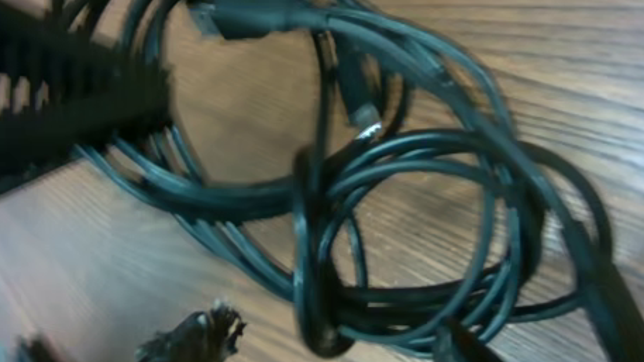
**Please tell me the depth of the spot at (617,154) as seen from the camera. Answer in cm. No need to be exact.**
19 centimetres

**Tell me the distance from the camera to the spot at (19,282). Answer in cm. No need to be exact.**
53 centimetres

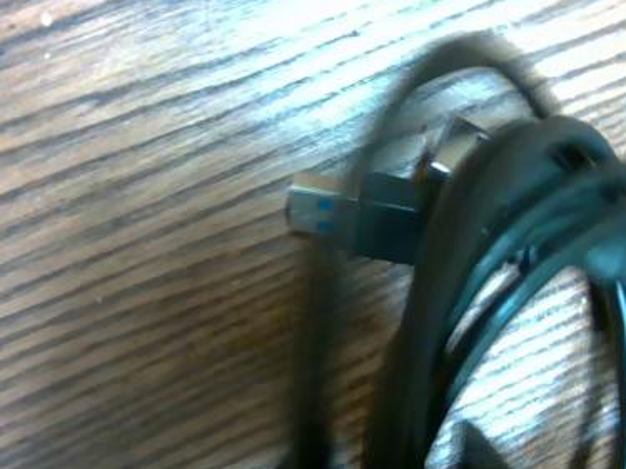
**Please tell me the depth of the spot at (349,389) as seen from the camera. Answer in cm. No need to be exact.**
11 centimetres

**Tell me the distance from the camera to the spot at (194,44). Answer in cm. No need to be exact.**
11 centimetres

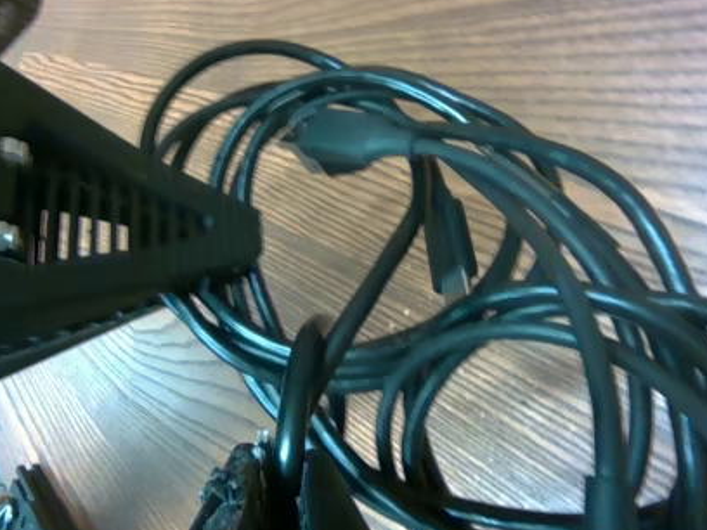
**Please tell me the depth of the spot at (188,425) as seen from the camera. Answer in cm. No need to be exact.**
37 centimetres

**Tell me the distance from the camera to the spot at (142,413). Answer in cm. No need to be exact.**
40 centimetres

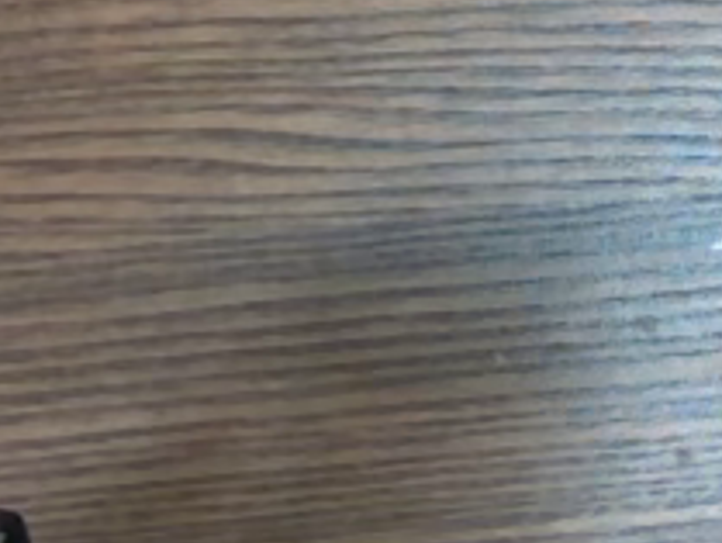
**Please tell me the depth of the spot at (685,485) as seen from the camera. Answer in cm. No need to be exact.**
18 centimetres

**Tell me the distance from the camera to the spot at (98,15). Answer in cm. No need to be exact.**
20 centimetres

